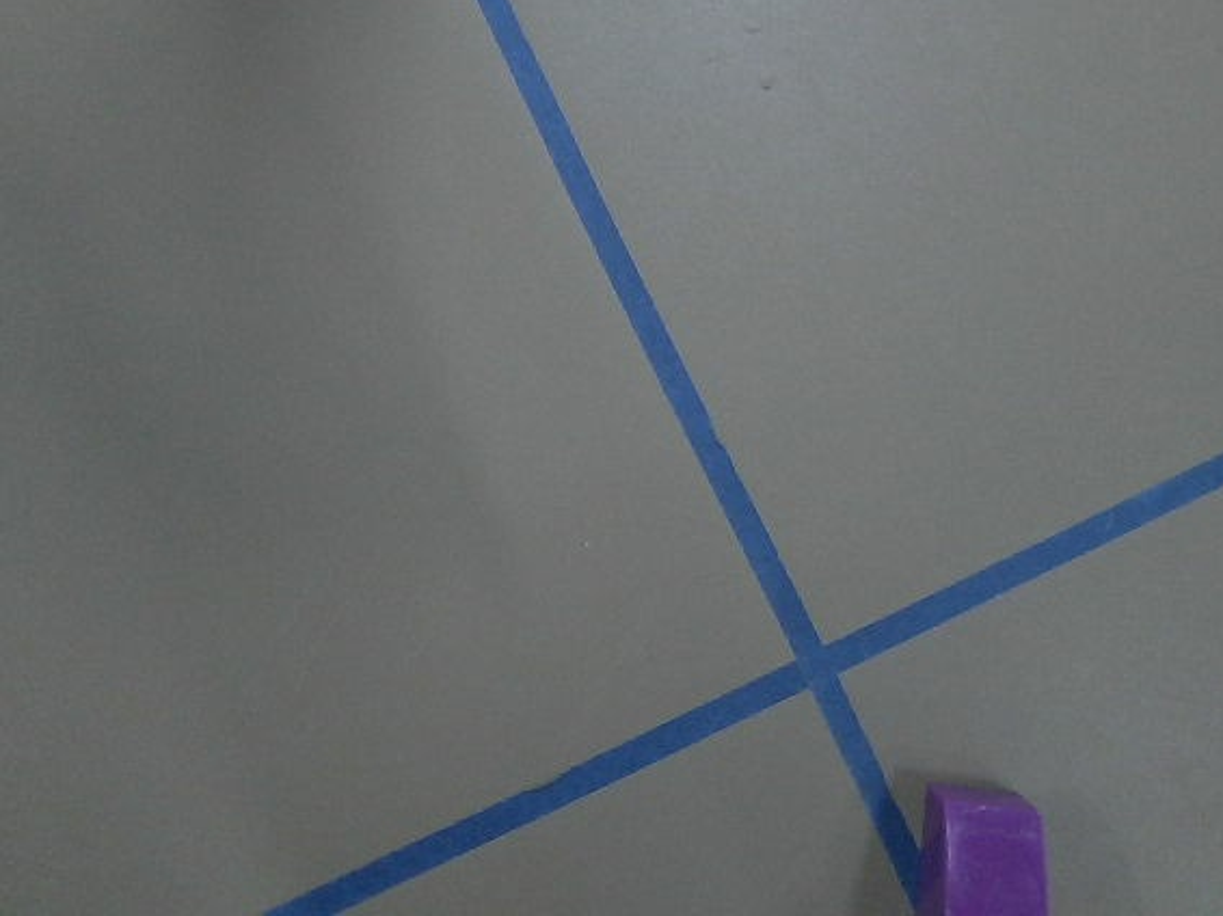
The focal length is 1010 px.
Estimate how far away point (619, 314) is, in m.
0.342
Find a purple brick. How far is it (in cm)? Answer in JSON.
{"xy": [982, 834], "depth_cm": 30.0}
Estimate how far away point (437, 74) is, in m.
0.350
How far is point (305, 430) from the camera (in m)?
0.336
